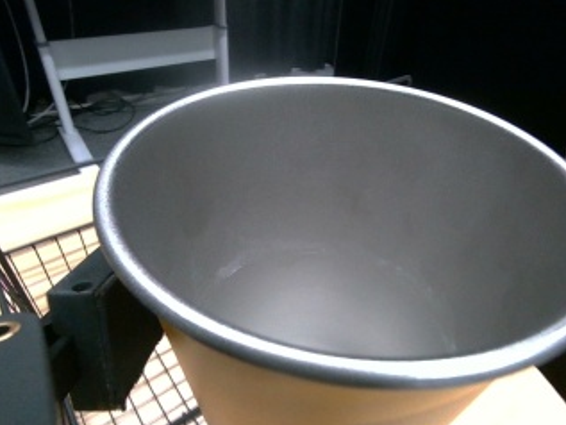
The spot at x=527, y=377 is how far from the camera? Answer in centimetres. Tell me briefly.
The camera is 26 cm from the spot at x=527, y=377.
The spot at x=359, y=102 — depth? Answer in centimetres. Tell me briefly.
Approximately 9 cm.
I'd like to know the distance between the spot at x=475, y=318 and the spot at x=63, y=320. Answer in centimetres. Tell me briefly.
Around 8 cm.
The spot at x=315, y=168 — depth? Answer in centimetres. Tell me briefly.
It's 10 cm away.
